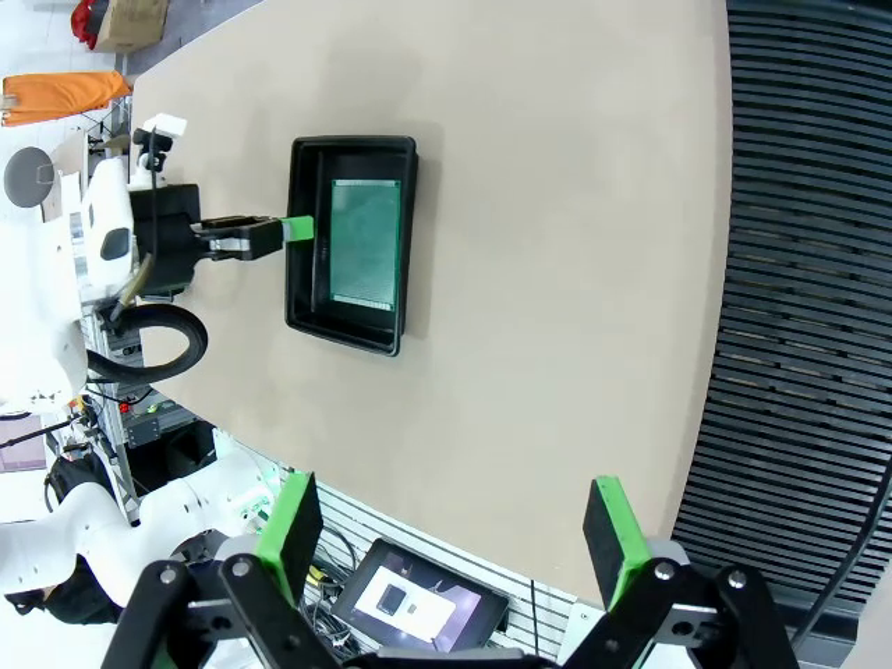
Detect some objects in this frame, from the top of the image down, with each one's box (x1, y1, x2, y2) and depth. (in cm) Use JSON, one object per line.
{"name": "black plastic tray", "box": [286, 137, 418, 355], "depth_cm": 45.2}
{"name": "green rectangular sheet", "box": [330, 180, 400, 311], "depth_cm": 44.7}
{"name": "black tablet monitor", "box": [333, 539, 509, 652], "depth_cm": 68.4}

